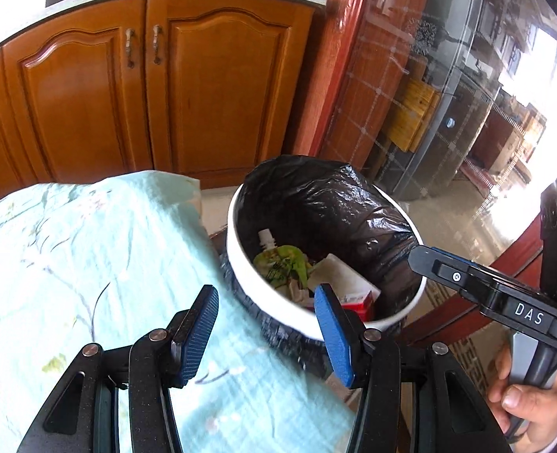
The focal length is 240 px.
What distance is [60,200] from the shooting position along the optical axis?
0.270 metres

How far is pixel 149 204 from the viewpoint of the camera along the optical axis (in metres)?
0.229

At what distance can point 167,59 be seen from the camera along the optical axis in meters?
0.468

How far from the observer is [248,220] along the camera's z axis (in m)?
0.250

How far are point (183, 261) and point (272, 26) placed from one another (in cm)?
65.3

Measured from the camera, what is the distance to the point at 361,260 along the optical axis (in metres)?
0.306

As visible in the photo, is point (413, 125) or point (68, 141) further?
point (68, 141)

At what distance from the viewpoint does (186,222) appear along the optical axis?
0.233 meters

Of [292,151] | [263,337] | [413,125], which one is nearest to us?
[263,337]

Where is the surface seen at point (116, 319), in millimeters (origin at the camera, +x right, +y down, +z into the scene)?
(-128, 74, 151)

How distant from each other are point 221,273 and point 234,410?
11.5 centimetres

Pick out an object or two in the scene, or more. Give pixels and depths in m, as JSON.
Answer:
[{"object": "black bag", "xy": [338, 206], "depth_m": 0.297}]

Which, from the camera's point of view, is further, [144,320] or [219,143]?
[219,143]

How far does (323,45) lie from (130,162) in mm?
714

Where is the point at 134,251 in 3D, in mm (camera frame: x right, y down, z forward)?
(-133, 23, 194)

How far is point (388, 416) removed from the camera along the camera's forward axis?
1.62 inches

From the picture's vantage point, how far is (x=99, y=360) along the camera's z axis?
5.4cm

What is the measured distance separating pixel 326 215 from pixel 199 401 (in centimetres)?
26.0
